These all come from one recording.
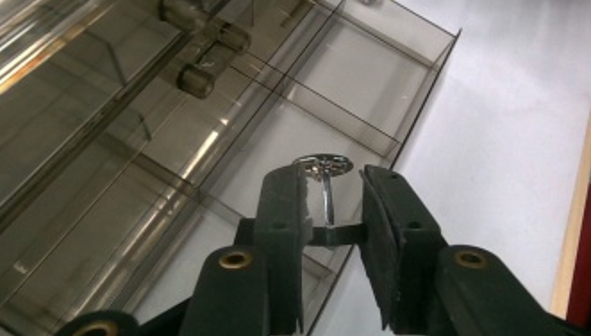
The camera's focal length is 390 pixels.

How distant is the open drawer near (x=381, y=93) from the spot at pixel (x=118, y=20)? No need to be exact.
Roughly 0.15 m
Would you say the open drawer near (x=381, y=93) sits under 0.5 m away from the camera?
Yep
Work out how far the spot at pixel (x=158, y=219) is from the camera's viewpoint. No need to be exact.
Roughly 0.17 m
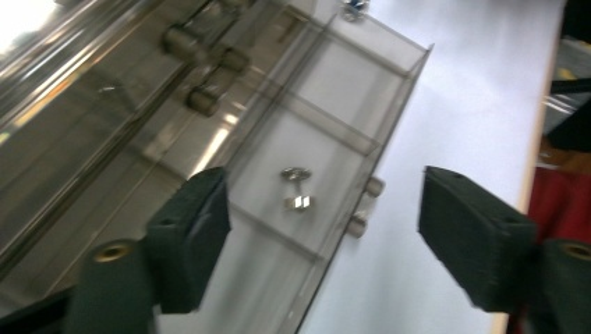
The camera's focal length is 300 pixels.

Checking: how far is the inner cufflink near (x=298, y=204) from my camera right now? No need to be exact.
Roughly 0.16 m
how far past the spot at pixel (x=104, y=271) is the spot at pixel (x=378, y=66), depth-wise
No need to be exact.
Roughly 0.16 m
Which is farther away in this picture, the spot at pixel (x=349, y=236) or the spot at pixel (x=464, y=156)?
The spot at pixel (x=464, y=156)
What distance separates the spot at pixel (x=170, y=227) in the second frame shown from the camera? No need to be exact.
Roughly 0.06 m
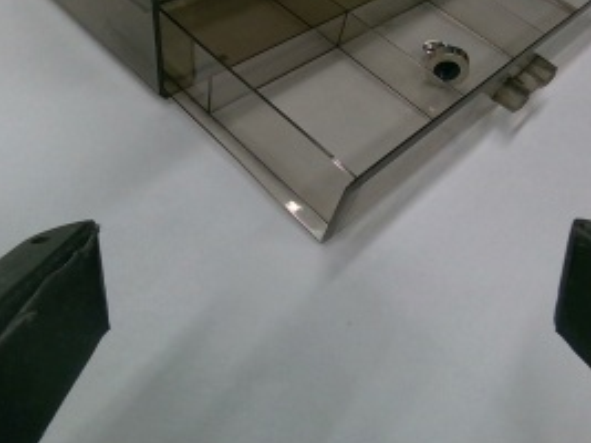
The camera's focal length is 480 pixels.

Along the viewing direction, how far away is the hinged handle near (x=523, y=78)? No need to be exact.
Roughly 0.19 m
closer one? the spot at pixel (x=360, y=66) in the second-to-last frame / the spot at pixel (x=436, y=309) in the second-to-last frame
The spot at pixel (x=436, y=309) in the second-to-last frame
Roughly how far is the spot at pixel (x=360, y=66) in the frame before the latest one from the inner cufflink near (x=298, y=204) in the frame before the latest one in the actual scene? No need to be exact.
Roughly 0.11 m
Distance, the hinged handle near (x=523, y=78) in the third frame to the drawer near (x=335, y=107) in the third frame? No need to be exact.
Roughly 0.08 m
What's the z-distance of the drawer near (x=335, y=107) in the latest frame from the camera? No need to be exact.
Roughly 0.19 m
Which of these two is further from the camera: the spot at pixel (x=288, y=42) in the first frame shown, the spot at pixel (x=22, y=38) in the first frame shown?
The spot at pixel (x=288, y=42) in the first frame shown
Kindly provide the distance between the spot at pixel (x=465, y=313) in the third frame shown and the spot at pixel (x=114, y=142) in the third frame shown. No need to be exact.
Roughly 0.13 m
